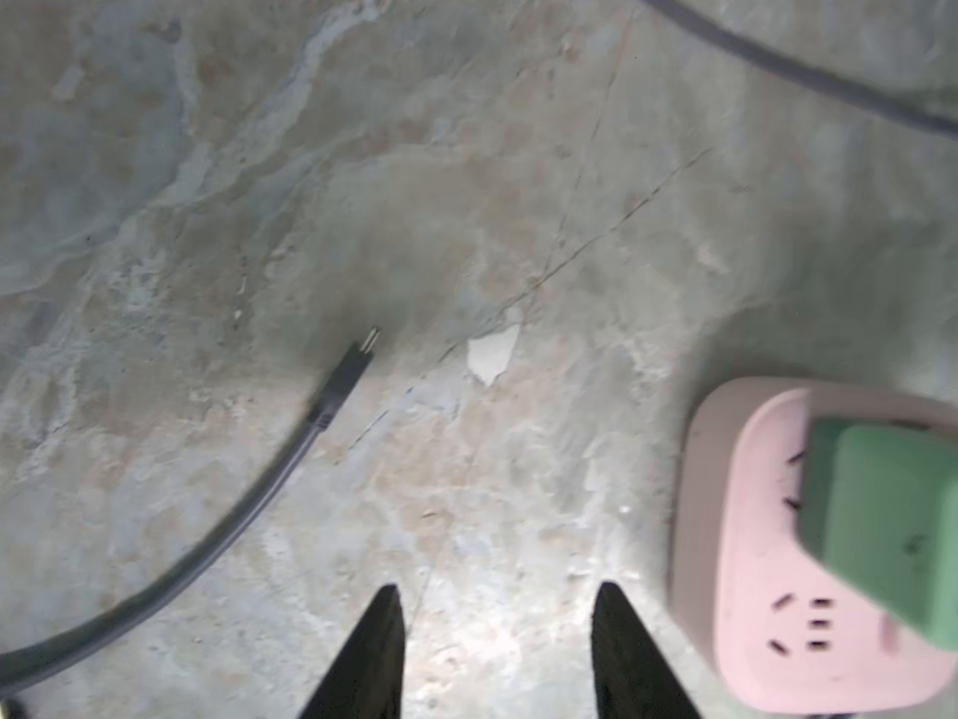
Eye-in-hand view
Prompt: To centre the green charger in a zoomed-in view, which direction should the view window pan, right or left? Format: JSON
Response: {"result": "right"}

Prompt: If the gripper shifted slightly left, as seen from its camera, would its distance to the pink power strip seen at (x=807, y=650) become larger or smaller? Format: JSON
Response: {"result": "larger"}

